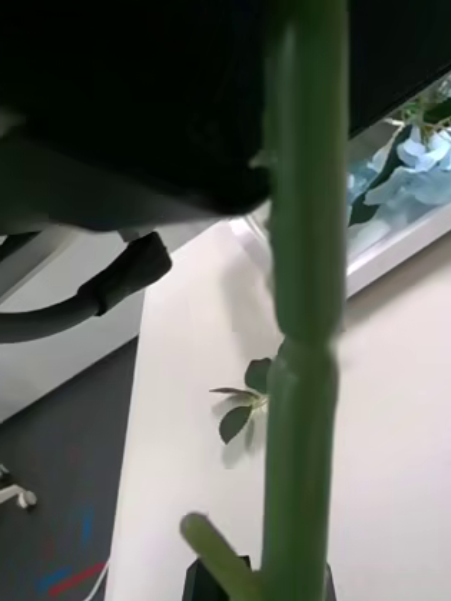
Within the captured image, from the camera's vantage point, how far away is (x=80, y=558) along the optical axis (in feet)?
5.61

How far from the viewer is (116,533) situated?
0.47 m

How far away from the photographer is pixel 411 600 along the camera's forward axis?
0.29 m

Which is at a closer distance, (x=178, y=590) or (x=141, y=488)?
(x=178, y=590)

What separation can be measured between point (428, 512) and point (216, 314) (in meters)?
0.39

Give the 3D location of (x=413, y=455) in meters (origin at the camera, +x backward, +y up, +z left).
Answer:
(-0.354, -0.099, -0.119)

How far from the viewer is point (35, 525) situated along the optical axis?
1.99m

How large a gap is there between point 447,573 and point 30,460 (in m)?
2.35

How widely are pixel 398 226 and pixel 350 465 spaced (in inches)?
9.63

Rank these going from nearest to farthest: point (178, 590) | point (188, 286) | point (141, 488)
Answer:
1. point (178, 590)
2. point (141, 488)
3. point (188, 286)

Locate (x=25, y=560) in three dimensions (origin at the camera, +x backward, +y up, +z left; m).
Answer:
(-1.876, -0.852, 0.655)

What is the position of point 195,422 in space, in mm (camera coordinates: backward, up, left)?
(-526, -113, 27)

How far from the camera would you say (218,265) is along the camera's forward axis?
78.1cm

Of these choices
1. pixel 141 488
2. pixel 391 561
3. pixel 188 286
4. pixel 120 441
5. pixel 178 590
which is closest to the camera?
pixel 391 561

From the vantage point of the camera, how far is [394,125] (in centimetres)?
53.9

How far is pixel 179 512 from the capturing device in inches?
17.56

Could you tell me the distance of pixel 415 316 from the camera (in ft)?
1.48

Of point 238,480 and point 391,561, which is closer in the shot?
point 391,561

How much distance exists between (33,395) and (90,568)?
123.9 centimetres

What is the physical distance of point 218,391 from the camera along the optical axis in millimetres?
519

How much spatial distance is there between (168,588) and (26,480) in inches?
82.09

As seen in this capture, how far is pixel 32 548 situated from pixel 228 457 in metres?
1.72

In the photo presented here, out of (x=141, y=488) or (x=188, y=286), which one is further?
(x=188, y=286)
